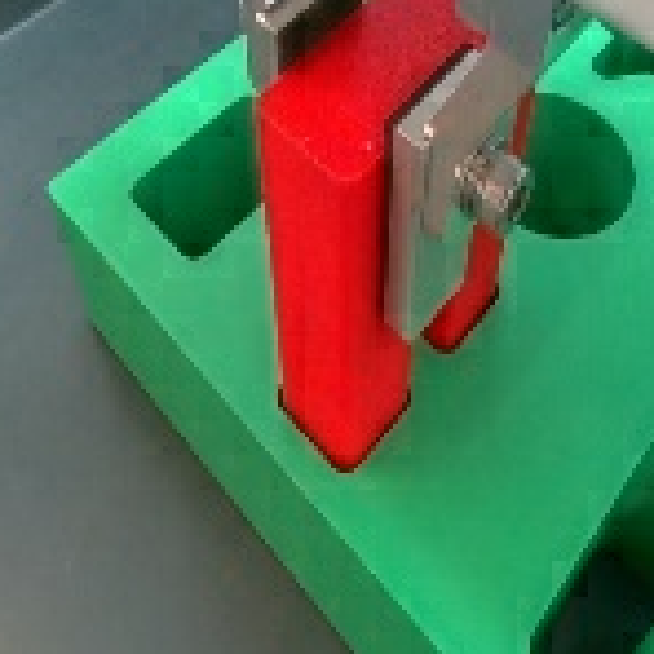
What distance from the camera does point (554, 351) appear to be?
18.4 centimetres

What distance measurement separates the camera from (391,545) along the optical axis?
6.24 inches

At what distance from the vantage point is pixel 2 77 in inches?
12.86

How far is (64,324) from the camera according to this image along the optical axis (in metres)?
0.25

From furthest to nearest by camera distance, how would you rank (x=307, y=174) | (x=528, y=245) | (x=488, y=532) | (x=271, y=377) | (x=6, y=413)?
1. (x=6, y=413)
2. (x=528, y=245)
3. (x=271, y=377)
4. (x=488, y=532)
5. (x=307, y=174)

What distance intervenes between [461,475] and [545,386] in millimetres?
31

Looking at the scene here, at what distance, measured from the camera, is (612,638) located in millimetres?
195

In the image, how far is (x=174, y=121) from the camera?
231mm

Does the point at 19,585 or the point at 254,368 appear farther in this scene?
the point at 19,585

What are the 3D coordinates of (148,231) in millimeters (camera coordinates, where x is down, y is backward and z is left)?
(-21, -207, 53)

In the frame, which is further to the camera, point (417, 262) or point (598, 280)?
point (598, 280)

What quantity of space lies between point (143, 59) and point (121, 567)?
0.20 metres

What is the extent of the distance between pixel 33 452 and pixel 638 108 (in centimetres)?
22.0

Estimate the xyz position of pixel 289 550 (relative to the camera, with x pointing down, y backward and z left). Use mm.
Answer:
(48, -195, 11)

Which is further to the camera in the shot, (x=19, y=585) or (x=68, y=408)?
(x=68, y=408)

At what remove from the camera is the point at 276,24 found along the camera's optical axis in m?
0.13

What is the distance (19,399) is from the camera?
238 millimetres

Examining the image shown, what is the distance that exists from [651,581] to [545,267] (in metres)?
0.08

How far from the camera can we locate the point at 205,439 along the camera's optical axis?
20.9 centimetres

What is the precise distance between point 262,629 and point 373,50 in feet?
0.42

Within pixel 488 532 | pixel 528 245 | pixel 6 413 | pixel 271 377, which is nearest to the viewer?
pixel 488 532

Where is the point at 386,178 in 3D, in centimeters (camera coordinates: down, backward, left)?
(-1.9, -12.3, -1.1)

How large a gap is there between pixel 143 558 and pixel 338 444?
8.1 centimetres
